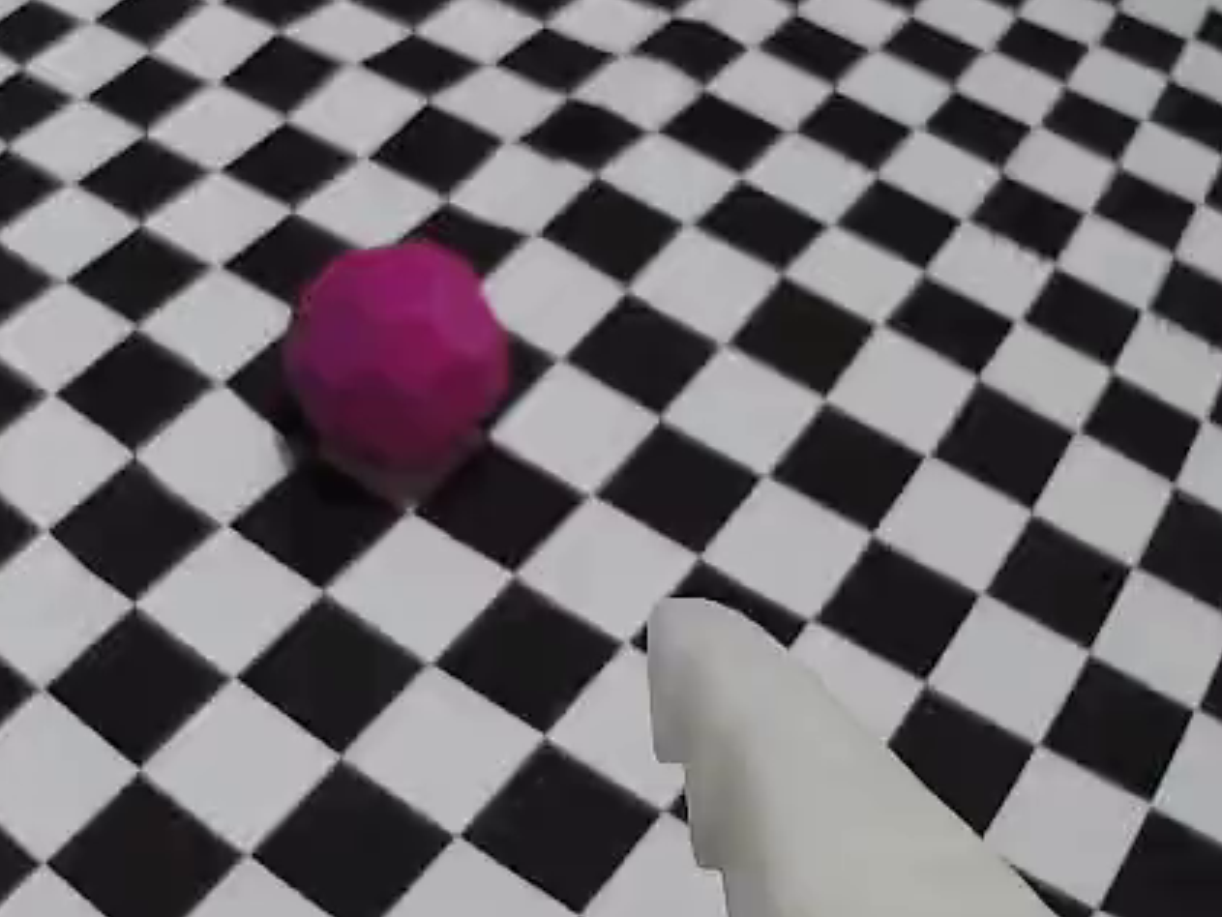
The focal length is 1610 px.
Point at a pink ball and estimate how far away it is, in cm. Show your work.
Position in the image: (393, 343)
Endpoints: (347, 253), (445, 460)
Size in pixels = sqrt((445 - 347)^2 + (460 - 253)^2) = 229 px
Actual size: about 3.4 cm
Distance = focal length * actual size / size in pixels = 1610 * 3.4 / 229 = 23.9 cm
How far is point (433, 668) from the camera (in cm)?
22.5
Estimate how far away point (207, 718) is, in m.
0.22
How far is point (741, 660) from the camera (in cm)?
10.8
